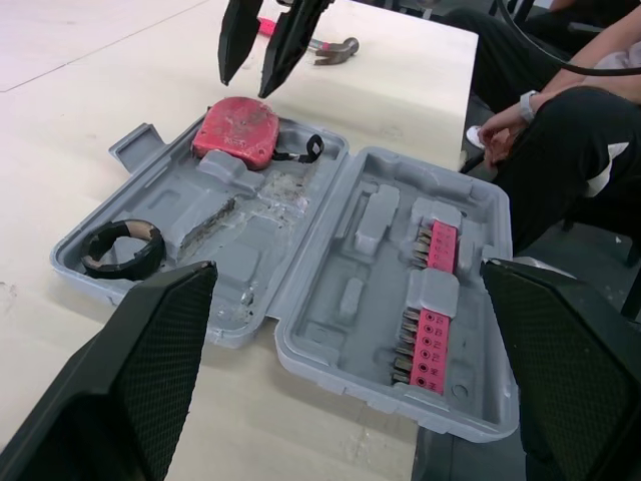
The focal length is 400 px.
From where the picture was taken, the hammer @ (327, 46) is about 49 cm away.
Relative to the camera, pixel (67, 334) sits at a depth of 20 cm.
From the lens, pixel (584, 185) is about 68 cm away.
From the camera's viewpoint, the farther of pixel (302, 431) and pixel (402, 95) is pixel (402, 95).
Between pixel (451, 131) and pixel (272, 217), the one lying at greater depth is pixel (451, 131).
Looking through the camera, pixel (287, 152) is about 31 cm away.
